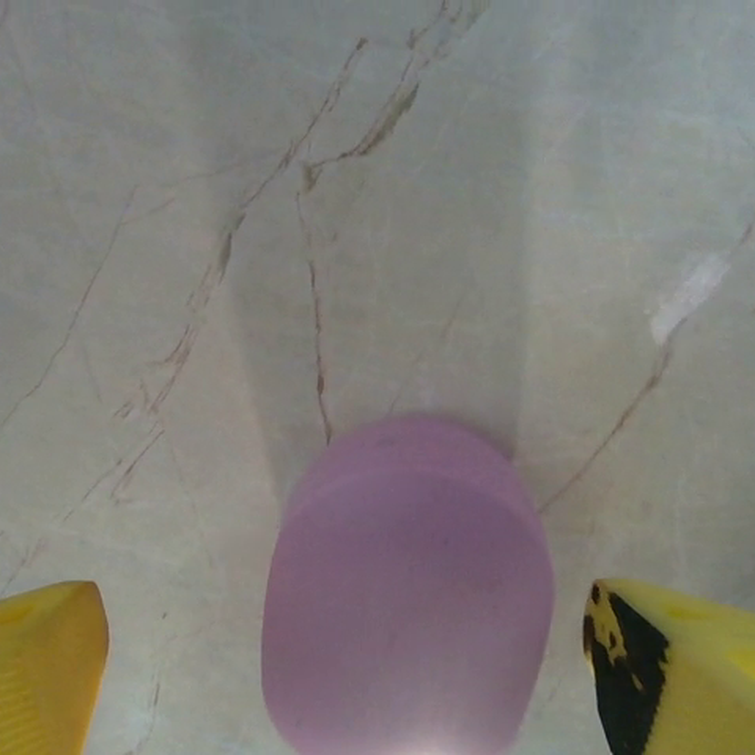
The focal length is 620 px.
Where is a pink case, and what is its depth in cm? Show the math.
Pixel: (405, 606)
Edges: (268, 585), (552, 585)
Span in the image = 552 - 268 = 284 px
Physical span: about 3.9 cm
Depth = focal length * physical span / span in the image = 620 * 3.9 / 284 = 8.5 cm
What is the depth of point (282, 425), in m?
0.11
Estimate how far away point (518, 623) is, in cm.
8.3
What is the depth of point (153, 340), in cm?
10.3
